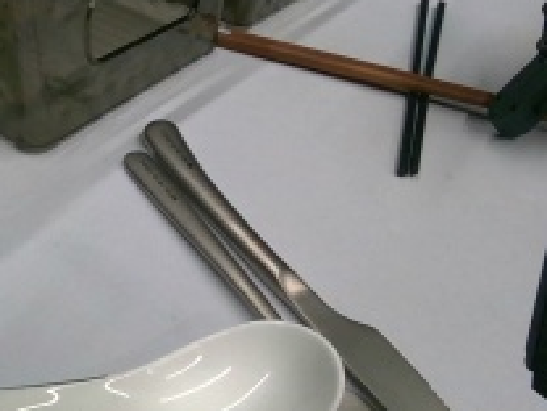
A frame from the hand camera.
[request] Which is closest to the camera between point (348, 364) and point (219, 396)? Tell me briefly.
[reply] Closer: point (219, 396)
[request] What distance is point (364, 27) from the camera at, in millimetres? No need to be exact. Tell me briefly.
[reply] Roughly 411 mm from the viewpoint.
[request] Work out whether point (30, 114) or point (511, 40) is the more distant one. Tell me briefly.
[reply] Looks like point (511, 40).
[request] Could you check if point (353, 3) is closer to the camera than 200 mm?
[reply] no
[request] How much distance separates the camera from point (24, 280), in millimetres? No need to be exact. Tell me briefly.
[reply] The depth is 194 mm.
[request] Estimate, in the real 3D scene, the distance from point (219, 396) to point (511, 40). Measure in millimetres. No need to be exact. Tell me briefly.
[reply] roughly 376 mm
